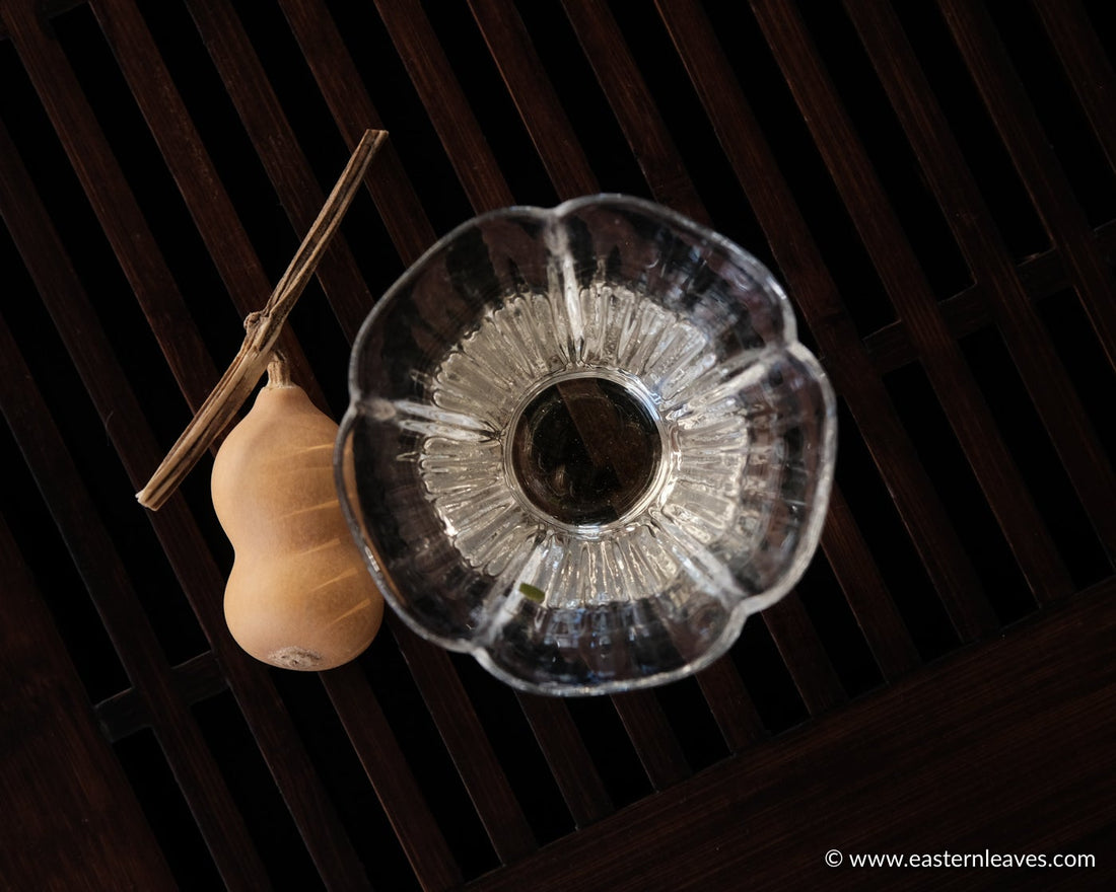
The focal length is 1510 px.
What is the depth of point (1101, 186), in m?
0.315
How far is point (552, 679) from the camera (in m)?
0.271
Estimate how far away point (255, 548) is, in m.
0.288
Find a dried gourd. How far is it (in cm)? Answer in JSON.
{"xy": [291, 536], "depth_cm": 28.6}
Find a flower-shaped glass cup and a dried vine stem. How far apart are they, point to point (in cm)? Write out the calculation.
Flower-shaped glass cup: at (583, 443), depth ≈ 29.0 cm
Dried vine stem: at (260, 335), depth ≈ 29.0 cm
Difference in the image plane ≈ 6.5 cm
Depth difference = 29.0 - 29.0 = 0.0 cm
Total distance = √(difference in the image plane² + depth difference²) = √(6.5² + 0.0²) = 6.5 cm
